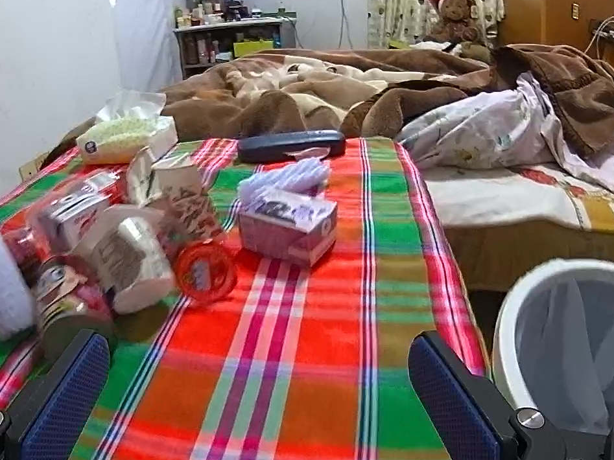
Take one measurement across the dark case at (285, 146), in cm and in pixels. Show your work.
Physical span ≈ 14.6 cm
Edge pixels: (237, 151), (345, 142)
Span in pixels = √((345 - 237)² + (151 - 142)²) = 108 px
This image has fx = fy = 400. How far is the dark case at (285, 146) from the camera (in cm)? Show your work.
Depth = focal length × physical span / span in pixels = 400 × 14.6 / 108 = 54.1 cm
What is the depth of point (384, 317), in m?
0.260
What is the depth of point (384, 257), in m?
0.317
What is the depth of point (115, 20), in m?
1.759
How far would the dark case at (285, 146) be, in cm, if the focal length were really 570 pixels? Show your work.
Depth = focal length × physical span / span in pixels = 570 × 14.6 / 108 = 77.1 cm
